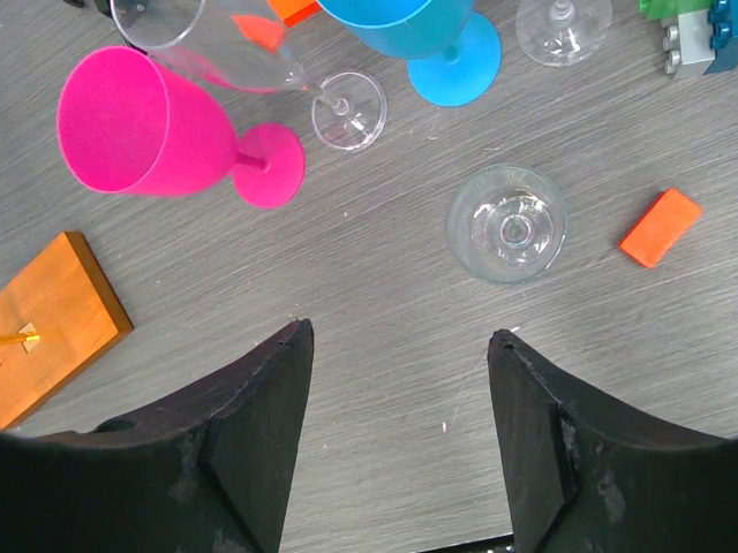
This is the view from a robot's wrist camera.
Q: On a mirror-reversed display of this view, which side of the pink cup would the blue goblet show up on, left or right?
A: left
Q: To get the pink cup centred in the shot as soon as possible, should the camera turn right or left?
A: left
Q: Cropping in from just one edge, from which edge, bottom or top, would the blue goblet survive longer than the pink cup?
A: bottom
